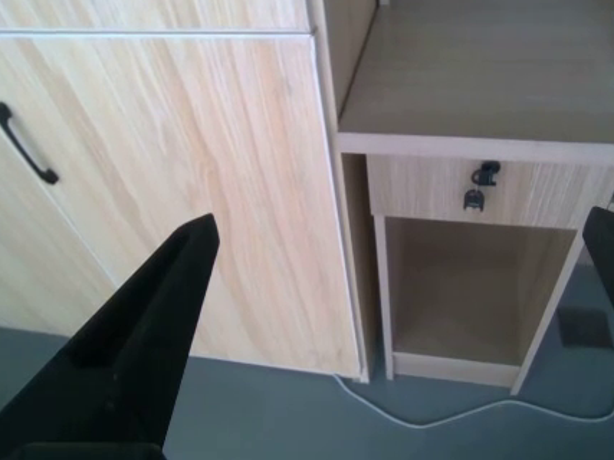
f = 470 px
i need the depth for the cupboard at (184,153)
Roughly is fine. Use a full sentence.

The image puts the cupboard at (184,153) at a depth of 0.58 m.

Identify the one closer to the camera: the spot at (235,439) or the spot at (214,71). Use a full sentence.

Comparing the spot at (235,439) with the spot at (214,71), the nearer to the camera is the spot at (214,71).

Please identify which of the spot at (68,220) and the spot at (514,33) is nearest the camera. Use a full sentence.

Comparing the spot at (68,220) and the spot at (514,33), the smaller distance from the camera belongs to the spot at (514,33).

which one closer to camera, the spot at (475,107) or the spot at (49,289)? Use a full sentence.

Comparing the spot at (475,107) with the spot at (49,289), the nearer to the camera is the spot at (475,107).

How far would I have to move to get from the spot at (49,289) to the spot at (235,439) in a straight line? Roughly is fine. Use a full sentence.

Between the spot at (49,289) and the spot at (235,439), the distance is 0.45 m.

